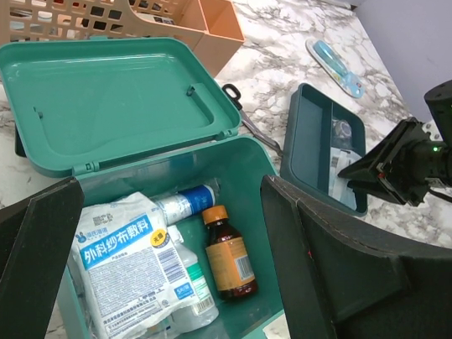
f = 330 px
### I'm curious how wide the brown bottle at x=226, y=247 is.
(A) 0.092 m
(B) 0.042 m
(B) 0.042 m

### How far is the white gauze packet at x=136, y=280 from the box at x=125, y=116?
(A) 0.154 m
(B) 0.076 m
(A) 0.154 m

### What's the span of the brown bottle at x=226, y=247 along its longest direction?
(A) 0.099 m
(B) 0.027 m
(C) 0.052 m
(A) 0.099 m

